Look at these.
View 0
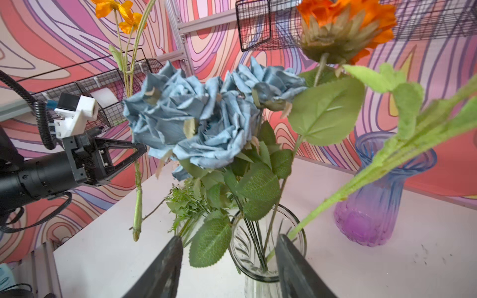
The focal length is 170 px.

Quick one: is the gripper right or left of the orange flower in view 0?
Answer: left
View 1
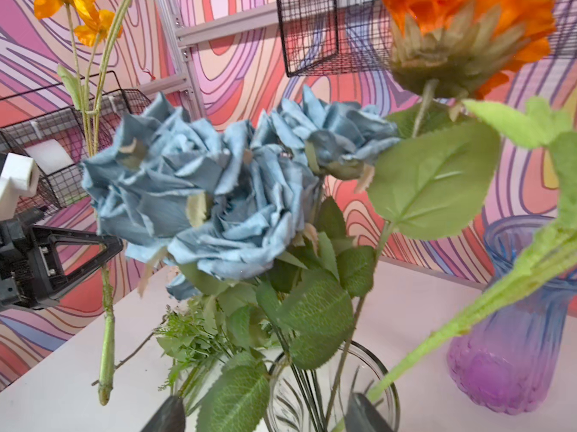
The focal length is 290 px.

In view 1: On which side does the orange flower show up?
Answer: right
